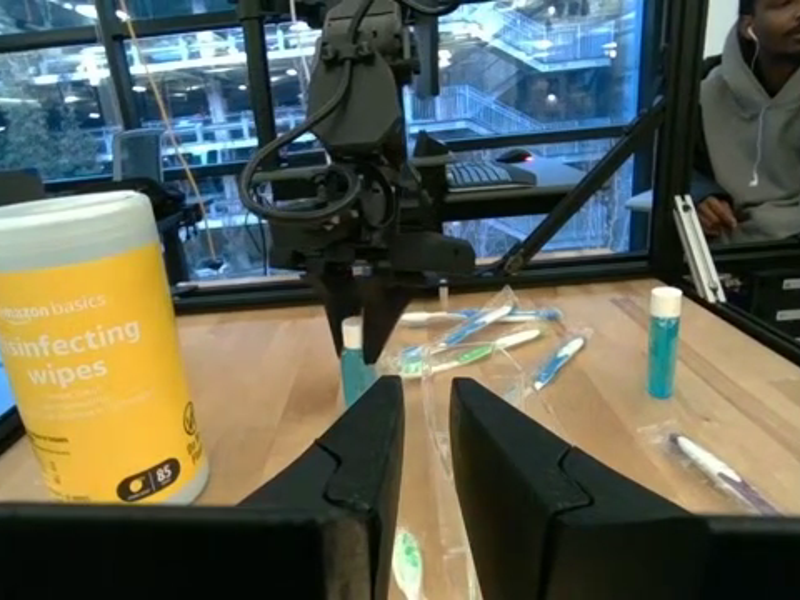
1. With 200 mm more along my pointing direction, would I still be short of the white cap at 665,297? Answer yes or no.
Yes.
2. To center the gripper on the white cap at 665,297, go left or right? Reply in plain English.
To bring the tool in line with the white cap at 665,297, nudge it right.
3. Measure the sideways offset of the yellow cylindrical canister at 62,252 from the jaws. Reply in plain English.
The arm's lateral step to align the jaws with the yellow cylindrical canister is 180 mm left.
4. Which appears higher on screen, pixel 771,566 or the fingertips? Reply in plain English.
The fingertips are higher in the shot.
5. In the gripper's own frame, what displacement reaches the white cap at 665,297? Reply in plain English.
In the tool frame, the offset from the fingertips to the white cap at 665,297 is 226 mm right, 87 mm down and 317 mm forward.
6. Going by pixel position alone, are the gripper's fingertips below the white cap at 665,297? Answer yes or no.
Yes.
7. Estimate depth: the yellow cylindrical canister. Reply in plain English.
Measured from the camera, the yellow cylindrical canister is 292 mm away.
